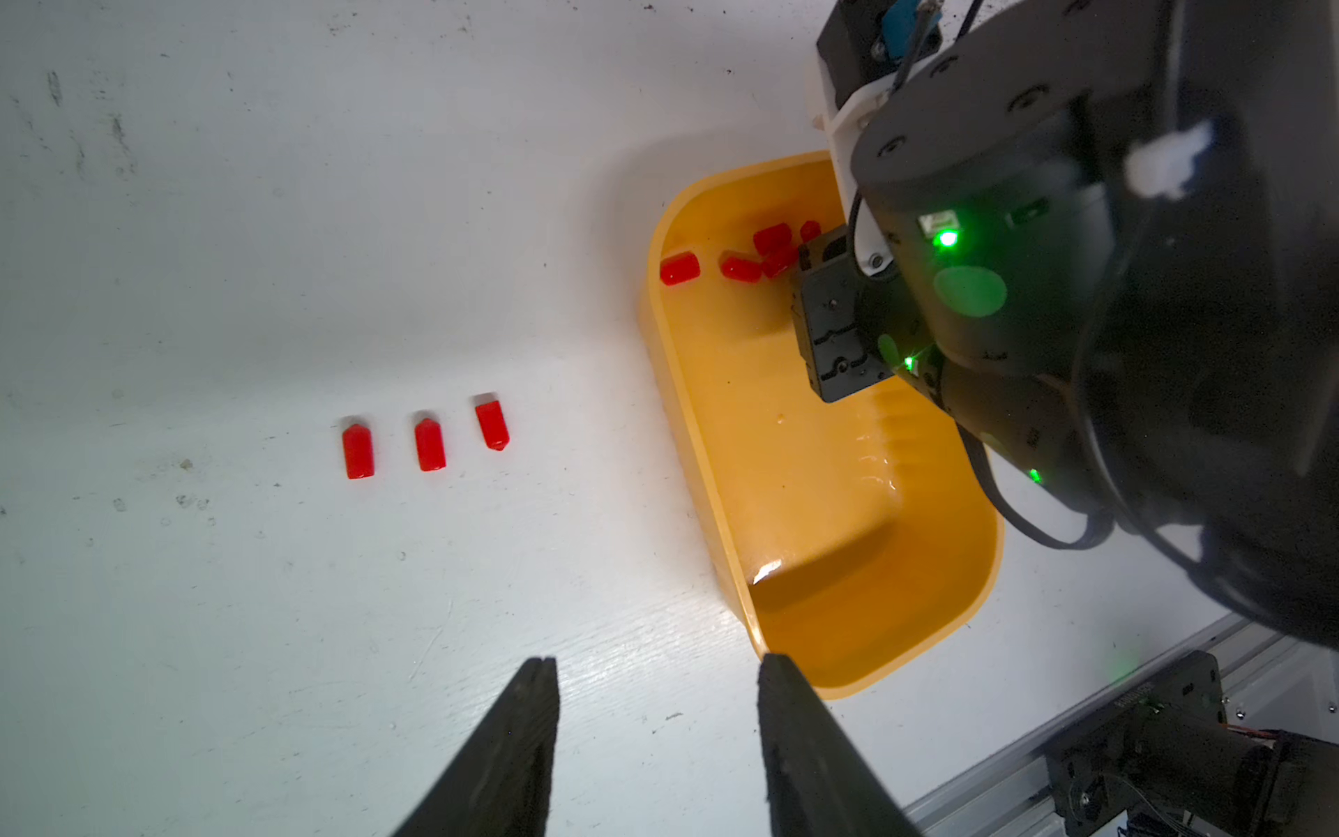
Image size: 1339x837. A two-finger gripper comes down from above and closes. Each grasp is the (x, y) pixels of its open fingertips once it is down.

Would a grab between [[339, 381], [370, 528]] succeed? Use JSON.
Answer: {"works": true}

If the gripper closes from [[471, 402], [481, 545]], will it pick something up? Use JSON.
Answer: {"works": false, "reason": "misses"}

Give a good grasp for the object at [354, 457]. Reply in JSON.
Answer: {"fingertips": [[354, 377], [369, 529]]}

